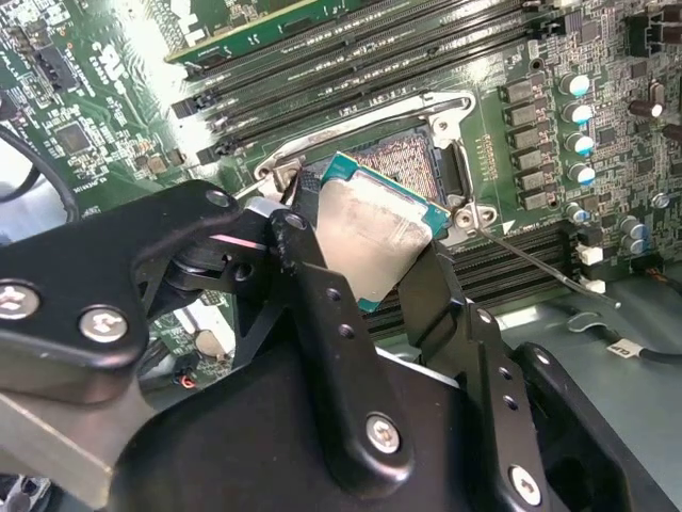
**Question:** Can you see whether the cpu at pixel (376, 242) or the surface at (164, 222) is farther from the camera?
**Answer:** the cpu at pixel (376, 242)

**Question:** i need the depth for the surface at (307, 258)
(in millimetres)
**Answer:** 100 millimetres

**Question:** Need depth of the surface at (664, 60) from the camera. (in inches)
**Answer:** 6.9 inches

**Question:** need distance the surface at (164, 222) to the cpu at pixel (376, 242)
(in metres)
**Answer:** 0.077 metres

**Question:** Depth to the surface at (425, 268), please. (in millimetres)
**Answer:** 144 millimetres

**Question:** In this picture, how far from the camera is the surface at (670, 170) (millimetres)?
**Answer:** 198 millimetres

